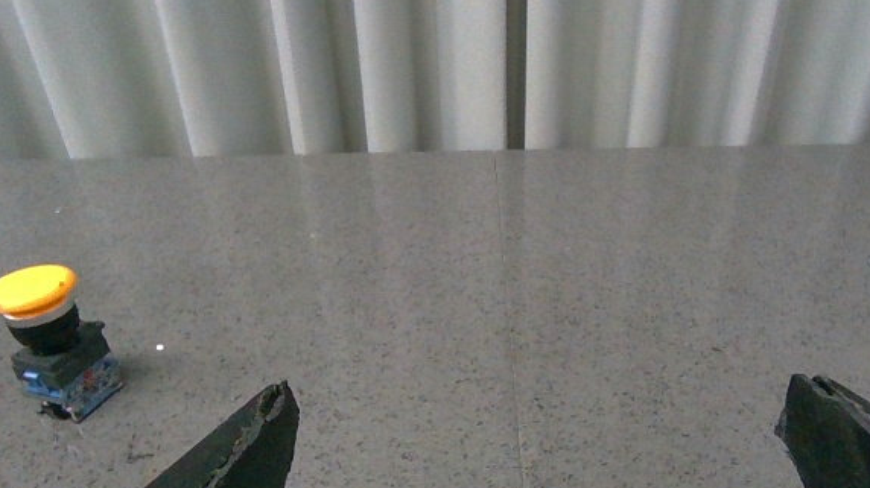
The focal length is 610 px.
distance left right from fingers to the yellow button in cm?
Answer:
Left by 23.0 cm.
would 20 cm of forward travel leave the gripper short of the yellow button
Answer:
No.
